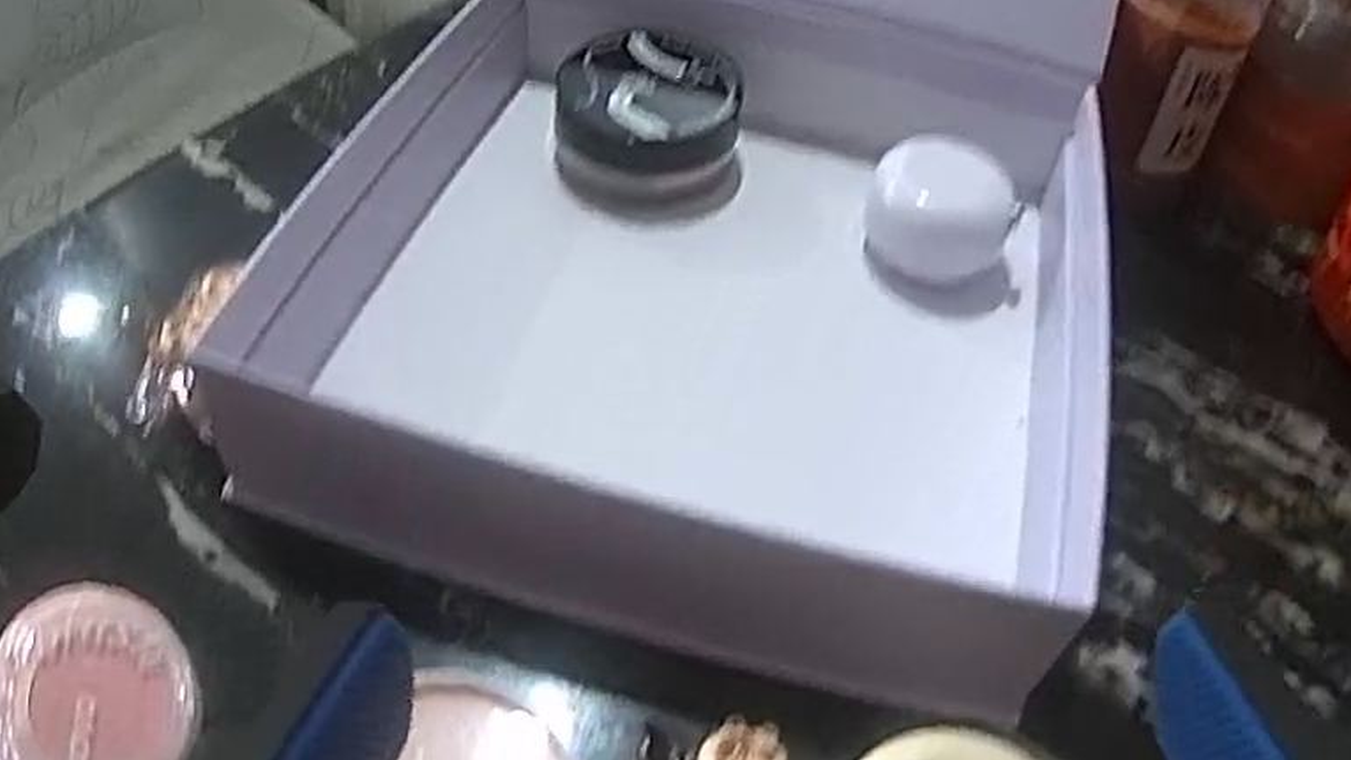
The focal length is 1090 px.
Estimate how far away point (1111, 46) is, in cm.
38.1
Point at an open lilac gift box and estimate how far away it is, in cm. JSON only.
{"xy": [645, 626], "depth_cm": 26.2}
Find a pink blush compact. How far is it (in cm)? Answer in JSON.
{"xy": [94, 688], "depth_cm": 19.7}
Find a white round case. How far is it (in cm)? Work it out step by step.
Pixel: (940, 205)
Opposite edges: (918, 289), (962, 141)
Apparent span = √((962 - 918)² + (289 - 141)²) = 154 px
Real span ≈ 5.3 cm
Depth = focal length · real span / apparent span = 1090 · 5.3 / 154 = 37.5 cm
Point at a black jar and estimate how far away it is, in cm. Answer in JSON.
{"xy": [645, 112], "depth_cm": 36.1}
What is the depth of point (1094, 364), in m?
0.286
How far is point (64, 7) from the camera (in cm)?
72.4
